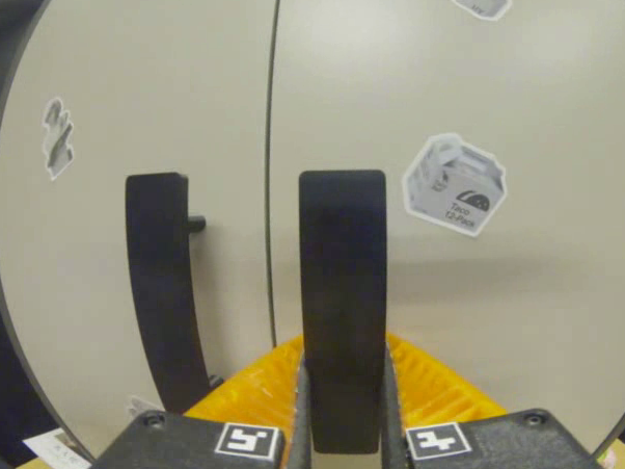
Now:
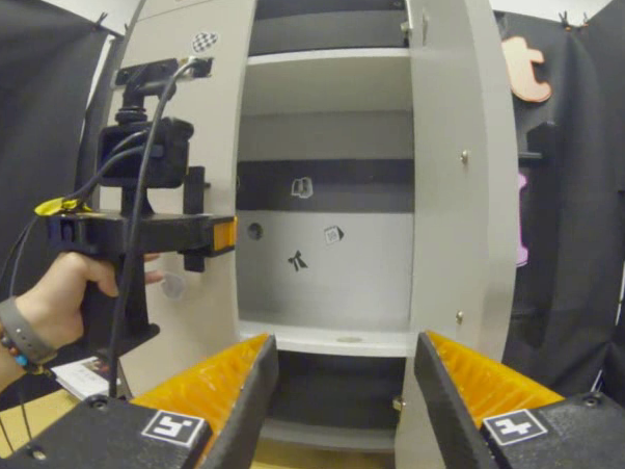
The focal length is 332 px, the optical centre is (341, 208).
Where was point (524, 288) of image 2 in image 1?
hidden
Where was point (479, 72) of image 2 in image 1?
moved
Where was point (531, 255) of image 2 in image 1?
hidden
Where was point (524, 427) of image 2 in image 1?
on the gripper
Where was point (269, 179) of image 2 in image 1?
hidden
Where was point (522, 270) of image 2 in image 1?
hidden
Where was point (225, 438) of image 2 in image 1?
on the gripper
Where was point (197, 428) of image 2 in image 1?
on the gripper
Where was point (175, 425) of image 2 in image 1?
on the gripper
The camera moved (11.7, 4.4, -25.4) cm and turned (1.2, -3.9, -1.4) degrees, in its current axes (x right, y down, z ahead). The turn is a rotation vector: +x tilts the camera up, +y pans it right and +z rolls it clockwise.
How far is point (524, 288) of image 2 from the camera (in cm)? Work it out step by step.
Same point in image 1: hidden, so can't triangulate
Estimated depth: about 86.7 cm
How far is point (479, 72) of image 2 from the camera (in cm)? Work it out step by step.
Same point in image 1: it moved, so can't triangulate
Estimated depth: about 13.6 cm
